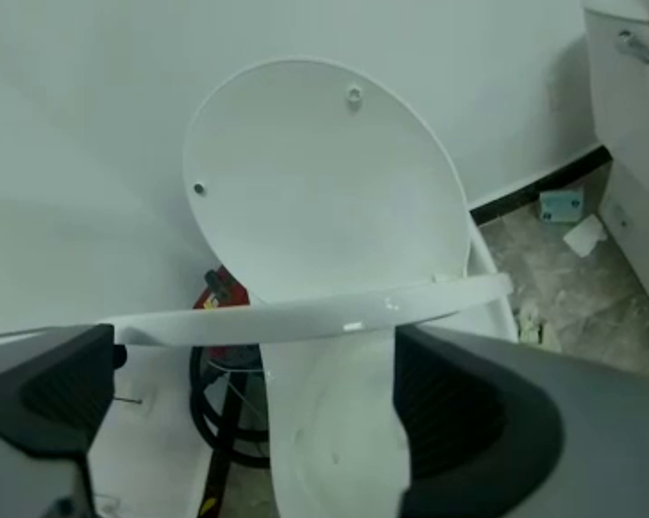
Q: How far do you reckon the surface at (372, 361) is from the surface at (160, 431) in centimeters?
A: I get 66.4 centimetres.
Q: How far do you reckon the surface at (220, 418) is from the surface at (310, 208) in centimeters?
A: I get 81.8 centimetres.
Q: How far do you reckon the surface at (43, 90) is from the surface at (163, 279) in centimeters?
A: I get 73.6 centimetres.
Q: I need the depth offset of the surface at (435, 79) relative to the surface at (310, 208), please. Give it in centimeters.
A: 14.6 centimetres behind.
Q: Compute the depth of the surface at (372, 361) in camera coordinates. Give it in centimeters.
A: Around 53.2 centimetres.
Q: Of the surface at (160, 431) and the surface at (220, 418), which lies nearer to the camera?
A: It looks like the surface at (160, 431) is nearer.
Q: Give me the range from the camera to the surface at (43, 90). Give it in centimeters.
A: It's roughly 38.9 centimetres from the lens.
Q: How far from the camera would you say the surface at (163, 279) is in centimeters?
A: About 81.7 centimetres.
